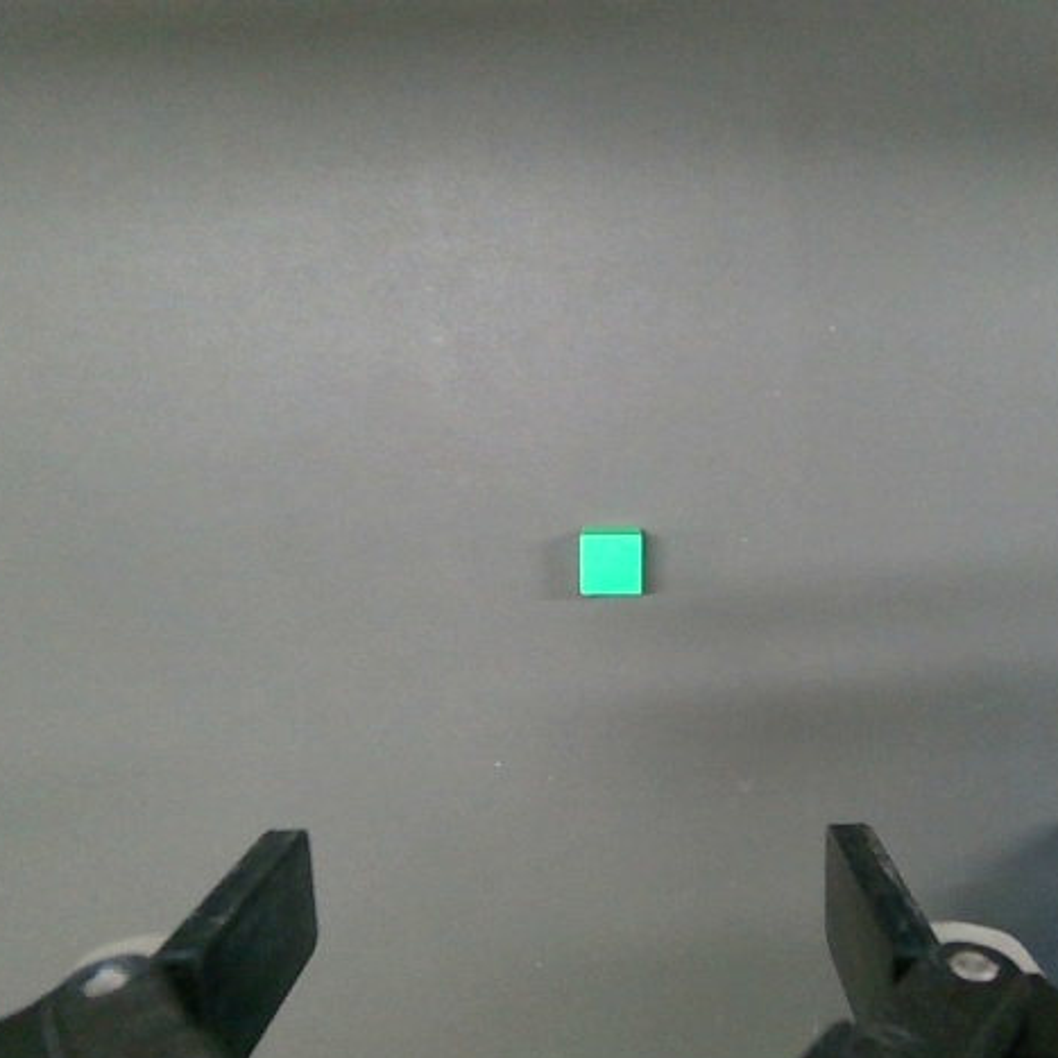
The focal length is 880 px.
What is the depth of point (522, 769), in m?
0.56
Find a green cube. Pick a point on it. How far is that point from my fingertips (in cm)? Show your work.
Where the fingertips would meet: pixel (572, 885), depth ≈ 16.4 cm
Green cube: pixel (612, 549), depth ≈ 51.5 cm
Ahead = object depth - fingertip depth = 51.5 - 16.4 = 35.1 cm
Right of the fingertips ≈ 0.2 cm
Down from the fingertips ≈ -6.5 cm
Straight-line distance = √(ahead² + right² + down²) = √(35.1² + 0.2² + (-6.5)²) = 35.7 cm
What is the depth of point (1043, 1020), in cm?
10.2
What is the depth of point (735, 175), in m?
0.51
